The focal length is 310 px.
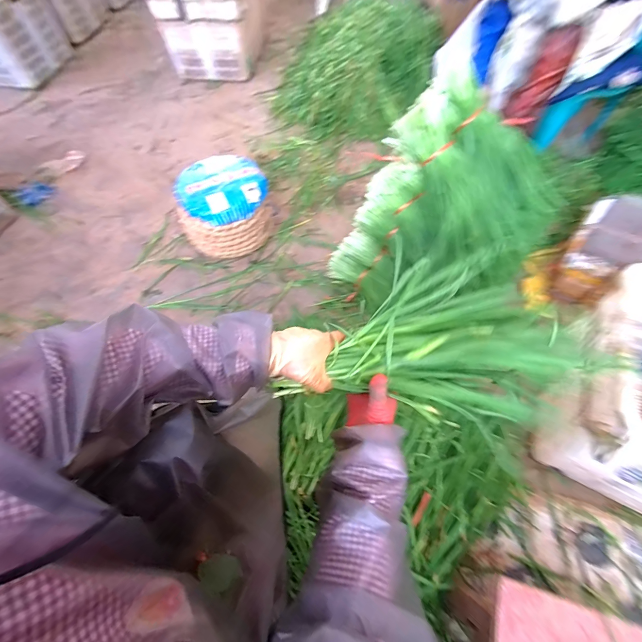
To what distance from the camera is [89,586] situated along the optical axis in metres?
0.22

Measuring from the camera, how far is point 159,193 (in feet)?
4.51

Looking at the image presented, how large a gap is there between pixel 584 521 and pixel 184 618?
924 millimetres

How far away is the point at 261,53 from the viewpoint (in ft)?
6.10

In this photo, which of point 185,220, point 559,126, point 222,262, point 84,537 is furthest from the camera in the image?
point 559,126

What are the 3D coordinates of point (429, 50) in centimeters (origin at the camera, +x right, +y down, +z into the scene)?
(55.7, -139.5, 159.0)

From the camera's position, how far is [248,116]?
156.0 centimetres

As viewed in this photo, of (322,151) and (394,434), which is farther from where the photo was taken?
(322,151)

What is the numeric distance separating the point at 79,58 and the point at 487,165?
2321mm

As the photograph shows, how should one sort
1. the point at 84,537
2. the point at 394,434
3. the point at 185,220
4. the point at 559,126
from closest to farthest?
the point at 84,537
the point at 394,434
the point at 185,220
the point at 559,126

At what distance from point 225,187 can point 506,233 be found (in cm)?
82.4

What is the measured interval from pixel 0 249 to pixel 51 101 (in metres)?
0.90

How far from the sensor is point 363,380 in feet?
1.39

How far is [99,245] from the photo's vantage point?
119.5cm

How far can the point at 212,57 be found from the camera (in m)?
1.56

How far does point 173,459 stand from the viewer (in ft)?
1.15

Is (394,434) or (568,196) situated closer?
(394,434)

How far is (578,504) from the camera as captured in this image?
77.2 centimetres

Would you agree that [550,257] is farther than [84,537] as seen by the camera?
Yes

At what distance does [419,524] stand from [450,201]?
71.5 centimetres

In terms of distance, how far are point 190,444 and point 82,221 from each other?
1.34 m

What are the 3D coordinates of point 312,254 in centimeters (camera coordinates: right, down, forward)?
(-3.1, -25.6, 118.5)

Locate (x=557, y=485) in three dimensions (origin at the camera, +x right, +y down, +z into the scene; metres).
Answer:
(0.620, 0.433, 0.810)
